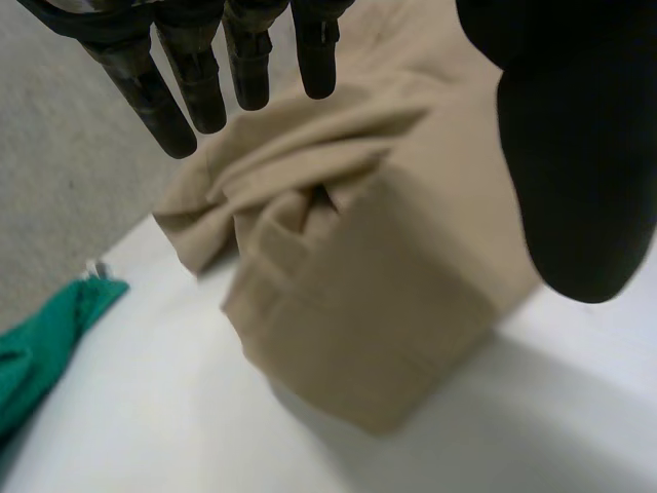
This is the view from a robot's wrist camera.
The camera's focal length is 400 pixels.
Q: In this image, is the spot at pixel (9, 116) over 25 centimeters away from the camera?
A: Yes
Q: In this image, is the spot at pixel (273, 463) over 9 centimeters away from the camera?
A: Yes
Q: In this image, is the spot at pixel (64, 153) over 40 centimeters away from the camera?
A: Yes
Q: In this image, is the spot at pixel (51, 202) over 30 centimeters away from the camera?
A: Yes
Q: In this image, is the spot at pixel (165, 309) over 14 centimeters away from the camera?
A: Yes
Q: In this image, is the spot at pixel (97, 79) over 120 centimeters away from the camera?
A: No
